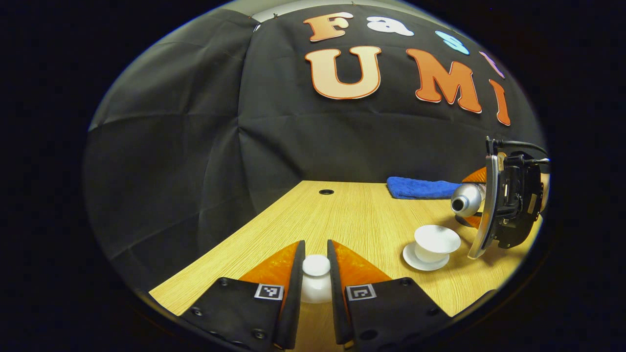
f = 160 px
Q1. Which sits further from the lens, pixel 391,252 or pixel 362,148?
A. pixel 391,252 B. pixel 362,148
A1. B

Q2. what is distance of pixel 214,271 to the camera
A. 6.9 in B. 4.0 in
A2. A

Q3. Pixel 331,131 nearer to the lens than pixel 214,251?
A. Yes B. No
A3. B

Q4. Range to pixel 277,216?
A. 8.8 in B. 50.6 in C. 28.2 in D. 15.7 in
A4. D

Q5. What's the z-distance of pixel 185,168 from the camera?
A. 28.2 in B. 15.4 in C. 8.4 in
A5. B

